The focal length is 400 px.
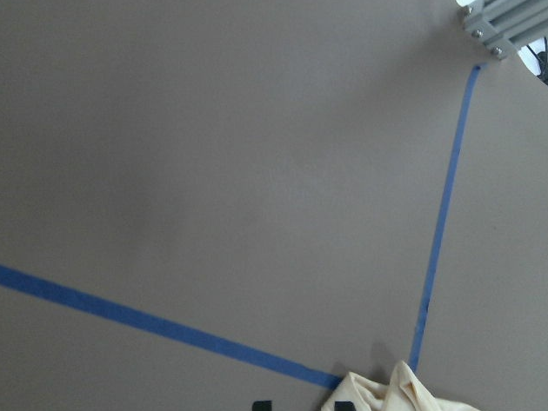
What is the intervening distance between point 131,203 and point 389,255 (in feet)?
0.670

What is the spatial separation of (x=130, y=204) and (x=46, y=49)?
10.1 cm

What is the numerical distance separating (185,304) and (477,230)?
0.948ft

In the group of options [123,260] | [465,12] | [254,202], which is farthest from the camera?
[465,12]

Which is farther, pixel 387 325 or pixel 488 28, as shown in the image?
pixel 488 28

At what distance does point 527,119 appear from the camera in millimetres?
456

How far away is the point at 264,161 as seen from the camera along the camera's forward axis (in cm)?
29.1

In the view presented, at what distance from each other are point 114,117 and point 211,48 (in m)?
0.086

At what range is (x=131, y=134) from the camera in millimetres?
250

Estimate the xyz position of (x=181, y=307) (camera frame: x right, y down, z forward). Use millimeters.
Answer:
(-57, 63, 249)

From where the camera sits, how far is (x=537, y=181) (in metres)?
0.450

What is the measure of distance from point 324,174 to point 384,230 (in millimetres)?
71

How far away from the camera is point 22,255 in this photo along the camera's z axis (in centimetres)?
21.5

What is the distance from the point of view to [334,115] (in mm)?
326

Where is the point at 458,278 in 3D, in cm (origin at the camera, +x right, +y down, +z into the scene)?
(16.8, 6.7, 36.7)

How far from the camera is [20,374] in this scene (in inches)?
8.14

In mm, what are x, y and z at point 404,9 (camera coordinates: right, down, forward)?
(123, -185, 383)

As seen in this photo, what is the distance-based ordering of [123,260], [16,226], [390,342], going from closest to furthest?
[16,226]
[123,260]
[390,342]

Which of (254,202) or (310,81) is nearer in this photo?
(254,202)

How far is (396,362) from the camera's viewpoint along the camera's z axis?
0.318 meters

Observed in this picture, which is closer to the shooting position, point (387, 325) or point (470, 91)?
point (387, 325)

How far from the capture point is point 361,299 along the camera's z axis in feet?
1.021

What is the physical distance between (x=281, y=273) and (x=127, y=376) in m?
0.115
